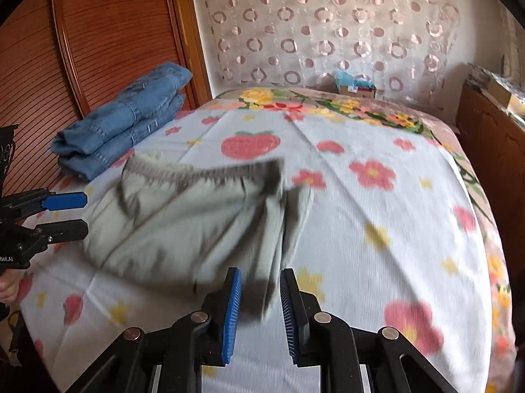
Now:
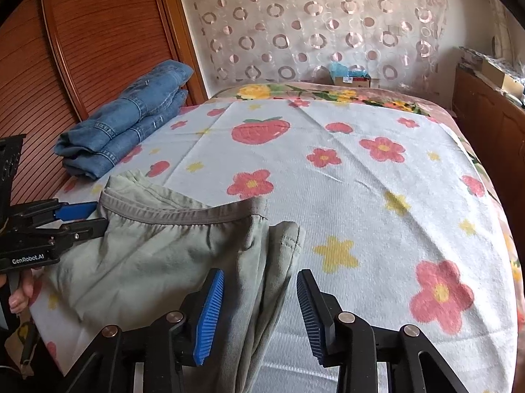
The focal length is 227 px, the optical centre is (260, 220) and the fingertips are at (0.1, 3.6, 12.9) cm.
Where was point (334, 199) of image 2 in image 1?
[311, 227]
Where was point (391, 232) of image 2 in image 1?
[366, 268]
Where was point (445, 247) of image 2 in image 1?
[421, 287]
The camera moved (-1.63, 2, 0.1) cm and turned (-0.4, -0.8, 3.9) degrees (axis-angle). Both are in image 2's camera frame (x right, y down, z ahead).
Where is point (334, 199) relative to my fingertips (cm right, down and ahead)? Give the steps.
Match in image 1: (311, 227)
Lens distortion: too large to triangulate
Estimated depth ≈ 18.2 cm
Right of the camera ≈ 6.2 cm
Down from the camera ≈ -1.8 cm
From the fingertips = (right, down, depth) − fingertips = (6.2, -1.8, 18.2) − (0.1, 3.6, 12.9) = (6.1, -5.4, 5.3) cm
If I closed now, would that point be between the fingertips? no
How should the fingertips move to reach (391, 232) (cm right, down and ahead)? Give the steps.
Match in image 1: (366, 268)
Lens distortion: too large to triangulate
Estimated depth ≈ 14.8 cm
Right of the camera ≈ 9.7 cm
Down from the camera ≈ 0.9 cm
From the fingertips = (right, down, depth) − fingertips = (9.7, 0.9, 14.8) − (0.1, 3.6, 12.9) = (9.6, -2.7, 1.9) cm
If I closed now, would that point be between the fingertips? no
